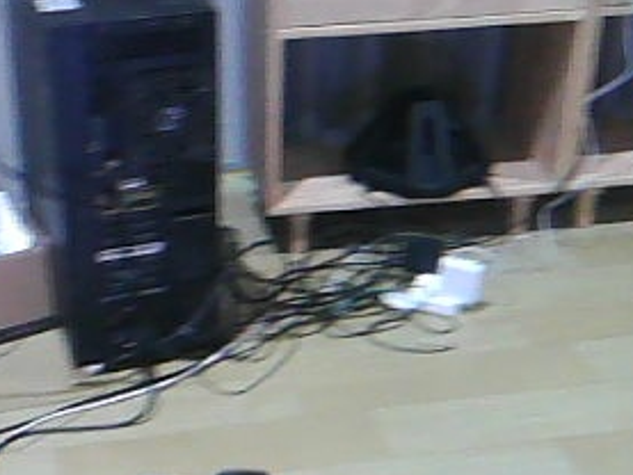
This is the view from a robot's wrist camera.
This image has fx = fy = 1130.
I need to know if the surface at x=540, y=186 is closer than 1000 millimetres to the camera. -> no
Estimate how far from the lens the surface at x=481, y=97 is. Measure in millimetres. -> The depth is 2371 millimetres.
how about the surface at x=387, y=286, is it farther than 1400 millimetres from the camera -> yes
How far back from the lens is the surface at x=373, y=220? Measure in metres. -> Looks like 2.261 metres.
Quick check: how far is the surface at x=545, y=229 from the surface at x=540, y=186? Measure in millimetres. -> Best guess: 114 millimetres.
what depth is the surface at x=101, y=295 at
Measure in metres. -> 1.674 metres.
